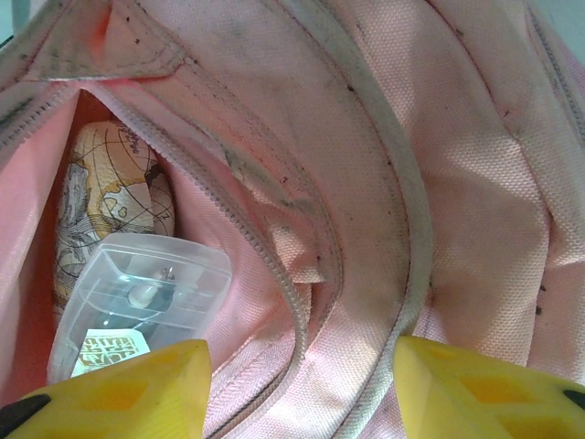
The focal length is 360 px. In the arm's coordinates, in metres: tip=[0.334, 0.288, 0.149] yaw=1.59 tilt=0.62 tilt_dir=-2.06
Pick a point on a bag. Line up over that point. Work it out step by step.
Bag: at (324, 132)
Where the gripper would land: (324, 335)
Gap right in the image ≈ -0.001 m
Gap up in the image ≈ 0.057 m
Image right, in the arm's axes = (cos(yaw), sin(yaw)) = (cos(1.59), sin(1.59)) = (-0.019, 1.000)
Image up, in the arm's axes = (-sin(yaw), cos(yaw)) = (-1.000, -0.019)
Move = gap right × image right + gap up × image up = -0.001 × (-0.019, 1.000) + 0.057 × (-1.000, -0.019) = (-0.057, -0.002) m
Goal = tip + move = (0.334, 0.288) + (-0.057, -0.002) = (0.277, 0.286) m
Length of the move = √((-0.057)² + (-0.002)²) = 0.057 m
Lined up already (within 0.02 m)? 0.057 ≥ 0.02, so no
